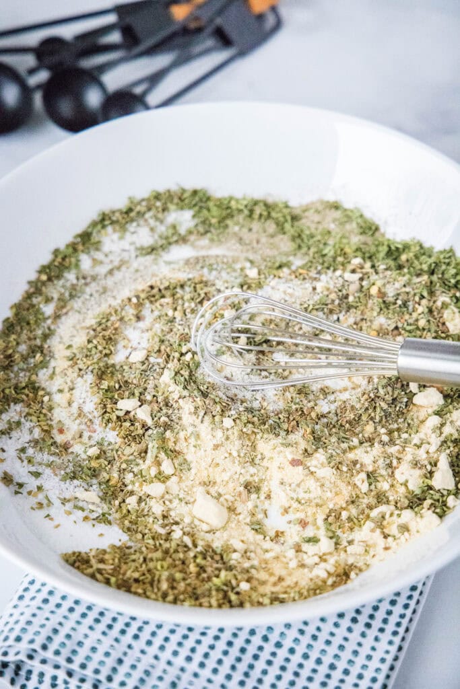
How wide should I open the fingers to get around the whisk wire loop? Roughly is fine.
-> 3 cm
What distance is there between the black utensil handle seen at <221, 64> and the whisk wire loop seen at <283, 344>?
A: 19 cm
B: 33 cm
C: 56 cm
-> A
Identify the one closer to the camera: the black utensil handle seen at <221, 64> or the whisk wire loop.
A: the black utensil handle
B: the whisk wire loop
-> B
